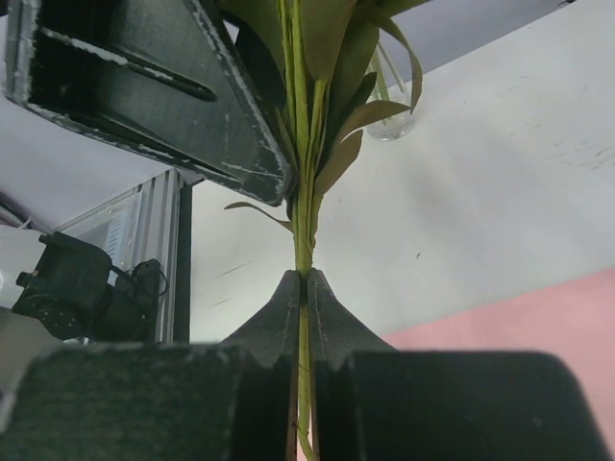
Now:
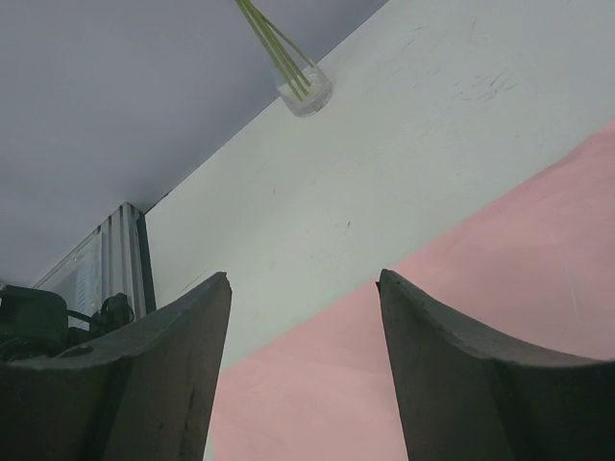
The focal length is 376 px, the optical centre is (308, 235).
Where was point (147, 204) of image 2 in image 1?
[193, 177]
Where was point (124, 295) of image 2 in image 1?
[158, 262]
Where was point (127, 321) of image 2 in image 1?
[157, 289]
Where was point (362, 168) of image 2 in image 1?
[442, 203]
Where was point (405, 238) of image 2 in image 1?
[481, 287]
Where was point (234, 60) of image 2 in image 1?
hidden
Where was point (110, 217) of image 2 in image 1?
[153, 179]
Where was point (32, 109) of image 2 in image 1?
hidden
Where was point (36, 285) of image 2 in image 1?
[62, 227]
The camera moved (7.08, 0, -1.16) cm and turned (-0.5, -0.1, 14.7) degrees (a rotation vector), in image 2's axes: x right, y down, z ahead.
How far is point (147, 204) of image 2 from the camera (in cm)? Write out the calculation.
Match in image 1: (193, 177)
Lens distortion: small
Without the rotation = (193, 177) rotated by (0.5, 0.1, -14.7) degrees = (182, 205)
Parallax in x = 182 - 147 = 35 px
Pixels from centre = 182 - 308 = -126 px
Depth = (focal length × move right - pixels from centre × move ahead) / parallax = (376 × 7.08 - (-126) × (-1.16)) / 35 = (2662.08 - 146.16) / 35 = 2515.92 / 35 = 71.9 cm
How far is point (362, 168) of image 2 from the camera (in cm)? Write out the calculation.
Match in image 1: (442, 203)
Lens distortion: small
Without the rotation = (442, 203) rotated by (0.5, 0.1, -14.7) degrees = (430, 167)
Parallax in x = 430 - 362 = 68 px
Pixels from centre = 430 - 308 = 122 px
Depth = (focal length × move right - pixels from centre × move ahead) / parallax = (376 × 7.08 - 122 × (-1.16)) / 68 = (2662.08 - (-141.52)) / 68 = 2803.6 / 68 = 41.2 cm
